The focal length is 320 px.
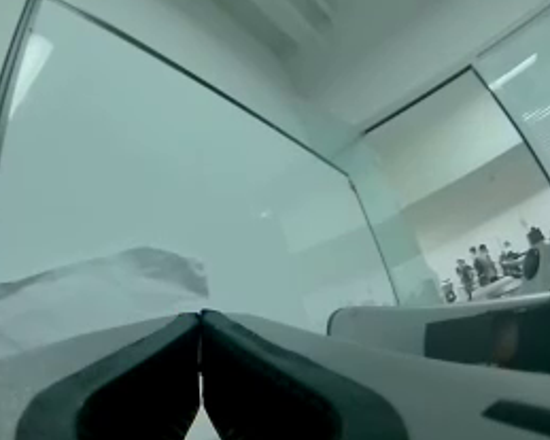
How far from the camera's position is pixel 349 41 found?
8.247ft

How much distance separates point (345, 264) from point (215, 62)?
1.343m

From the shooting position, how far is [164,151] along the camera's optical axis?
0.433 meters

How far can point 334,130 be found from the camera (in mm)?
2135

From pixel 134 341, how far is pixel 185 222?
33.4cm

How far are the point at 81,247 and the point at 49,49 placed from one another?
270mm

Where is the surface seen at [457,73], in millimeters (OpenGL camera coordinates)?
(1373, 982, -2126)

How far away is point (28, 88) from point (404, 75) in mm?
2546

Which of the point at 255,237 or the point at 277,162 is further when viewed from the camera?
the point at 277,162

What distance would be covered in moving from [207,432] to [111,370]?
294 millimetres

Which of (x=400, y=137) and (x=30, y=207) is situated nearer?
(x=30, y=207)

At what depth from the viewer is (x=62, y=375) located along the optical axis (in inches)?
2.67

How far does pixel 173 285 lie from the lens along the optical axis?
33.2 centimetres

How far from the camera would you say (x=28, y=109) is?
0.852 ft

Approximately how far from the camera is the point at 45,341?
8.25 inches

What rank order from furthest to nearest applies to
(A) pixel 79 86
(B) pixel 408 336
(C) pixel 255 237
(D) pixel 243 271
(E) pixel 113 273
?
(C) pixel 255 237
(D) pixel 243 271
(A) pixel 79 86
(E) pixel 113 273
(B) pixel 408 336

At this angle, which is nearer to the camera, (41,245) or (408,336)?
(408,336)

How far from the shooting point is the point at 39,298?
0.699ft

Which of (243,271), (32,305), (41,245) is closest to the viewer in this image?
(32,305)

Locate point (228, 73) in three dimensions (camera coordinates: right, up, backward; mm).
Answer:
(-245, 844, -1710)

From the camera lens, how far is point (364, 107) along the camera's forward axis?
2.403 m

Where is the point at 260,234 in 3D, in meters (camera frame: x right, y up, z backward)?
(-0.025, -0.026, -0.571)

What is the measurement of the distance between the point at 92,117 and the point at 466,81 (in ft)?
8.423
